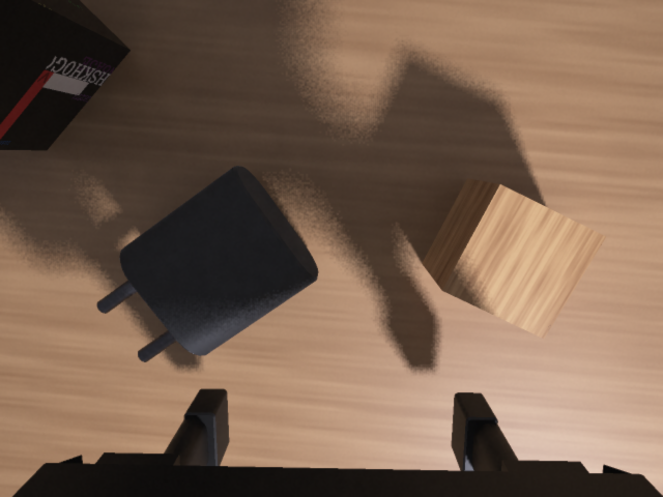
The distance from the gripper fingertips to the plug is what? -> around 6.1 centimeters
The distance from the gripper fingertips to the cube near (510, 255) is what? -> around 7.0 centimeters
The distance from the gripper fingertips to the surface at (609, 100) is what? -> around 12.4 centimeters
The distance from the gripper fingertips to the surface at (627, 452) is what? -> around 10.2 centimeters
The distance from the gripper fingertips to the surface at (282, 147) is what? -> around 8.4 centimeters
